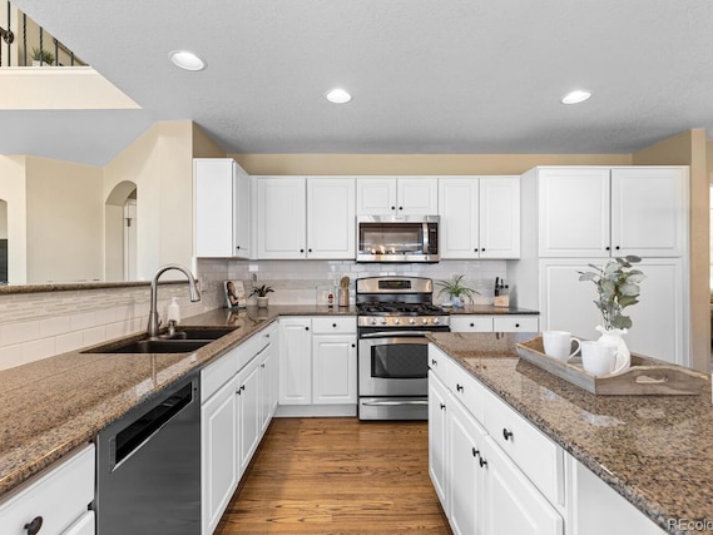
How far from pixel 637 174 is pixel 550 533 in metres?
3.40

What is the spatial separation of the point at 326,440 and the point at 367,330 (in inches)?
35.7

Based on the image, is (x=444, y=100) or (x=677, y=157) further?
(x=677, y=157)

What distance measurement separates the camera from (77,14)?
65.6 inches

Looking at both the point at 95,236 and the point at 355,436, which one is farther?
the point at 95,236

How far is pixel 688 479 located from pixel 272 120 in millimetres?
3031

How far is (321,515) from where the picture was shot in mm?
1929

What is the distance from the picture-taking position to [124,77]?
7.37 ft

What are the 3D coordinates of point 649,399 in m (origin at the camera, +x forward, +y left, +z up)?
(1.02, -0.79, -0.36)

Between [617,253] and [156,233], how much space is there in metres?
3.91

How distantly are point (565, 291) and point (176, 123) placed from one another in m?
3.54

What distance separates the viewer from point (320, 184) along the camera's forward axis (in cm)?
349

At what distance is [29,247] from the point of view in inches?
146

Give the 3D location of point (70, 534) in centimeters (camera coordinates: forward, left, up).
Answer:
(80, 63, -59)

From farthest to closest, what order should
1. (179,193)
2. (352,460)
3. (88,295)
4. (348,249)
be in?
1. (348,249)
2. (179,193)
3. (352,460)
4. (88,295)

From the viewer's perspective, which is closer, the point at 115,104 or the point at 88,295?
the point at 88,295

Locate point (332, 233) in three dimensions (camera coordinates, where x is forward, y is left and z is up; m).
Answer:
(3.51, 0.23, 0.32)

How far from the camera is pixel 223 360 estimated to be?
1.79 meters

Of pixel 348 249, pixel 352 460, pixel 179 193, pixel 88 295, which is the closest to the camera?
pixel 88 295

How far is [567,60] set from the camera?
84.3 inches

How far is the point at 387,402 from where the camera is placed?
3.08m

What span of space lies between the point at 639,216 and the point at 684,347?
1174 mm

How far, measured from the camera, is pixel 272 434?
2.87 metres
